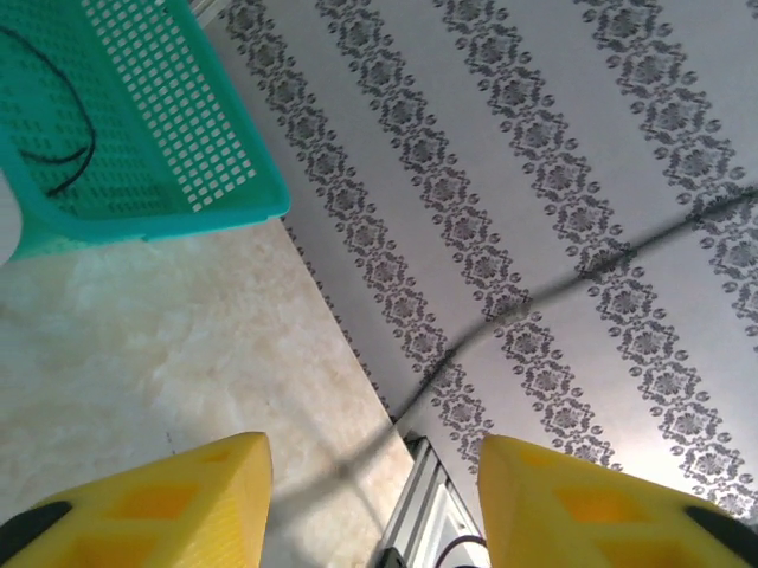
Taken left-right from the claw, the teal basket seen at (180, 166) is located 19.6 centimetres left.
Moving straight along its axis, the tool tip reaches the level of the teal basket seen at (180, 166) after 40.3 centimetres.
